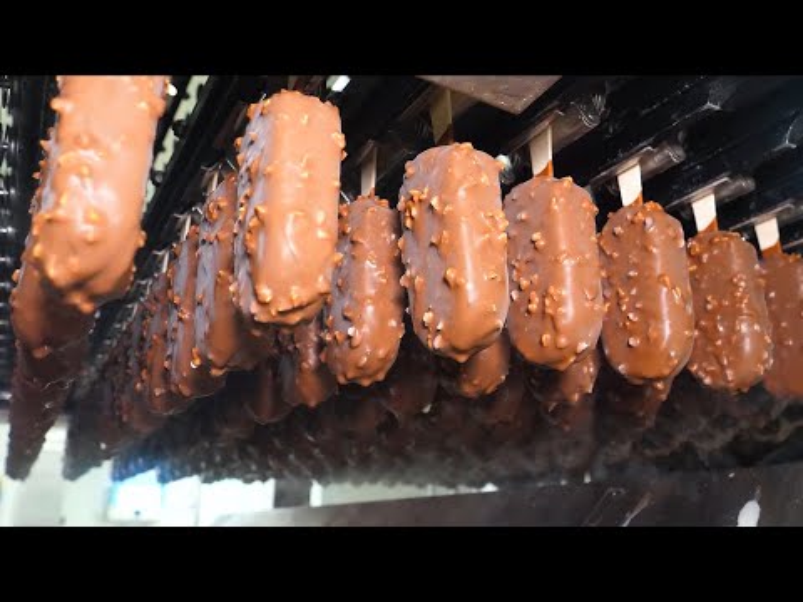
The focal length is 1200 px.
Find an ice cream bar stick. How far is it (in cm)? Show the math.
Pixel: (442, 117)
Endpoints: (440, 87), (442, 144)
Apparent size = √((442 − 440)² + (144 − 87)²) = 57 px
Actual size ≈ 2.3 cm
Distance = focal length × actual size ÷ apparent size = 1200 × 2.3 ÷ 57 = 48.4 cm
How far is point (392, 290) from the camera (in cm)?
48.0
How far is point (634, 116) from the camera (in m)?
0.51
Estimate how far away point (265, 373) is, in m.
0.61
